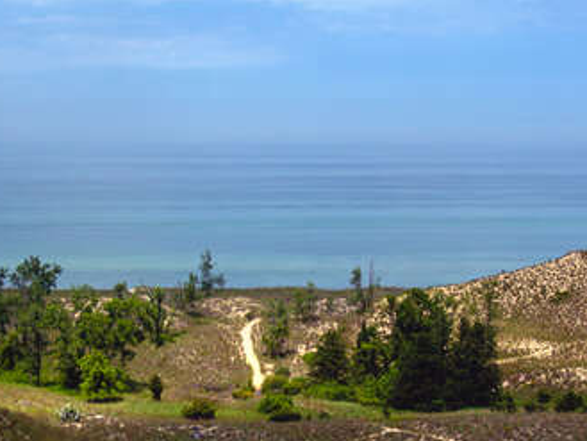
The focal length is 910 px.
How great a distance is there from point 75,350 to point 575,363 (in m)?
37.9

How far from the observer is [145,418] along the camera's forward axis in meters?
49.5

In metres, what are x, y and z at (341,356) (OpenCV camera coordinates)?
(3.66, 10.73, 71.68)

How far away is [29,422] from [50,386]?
1191 inches

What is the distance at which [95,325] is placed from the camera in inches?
2899

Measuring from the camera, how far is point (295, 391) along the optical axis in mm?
65755

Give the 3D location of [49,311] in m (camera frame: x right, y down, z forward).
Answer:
(-20.24, 7.55, 73.38)

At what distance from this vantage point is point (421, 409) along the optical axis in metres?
59.4

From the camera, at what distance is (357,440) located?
140ft

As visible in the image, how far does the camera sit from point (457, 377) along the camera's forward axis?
60906mm

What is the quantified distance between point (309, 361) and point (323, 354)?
2.52m

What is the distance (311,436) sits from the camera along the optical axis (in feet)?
142

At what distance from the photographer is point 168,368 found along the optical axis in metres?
76.8

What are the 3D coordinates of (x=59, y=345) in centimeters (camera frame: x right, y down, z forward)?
(-1858, 994, 7035)

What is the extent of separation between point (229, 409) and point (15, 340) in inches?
942

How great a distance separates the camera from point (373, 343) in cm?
7176
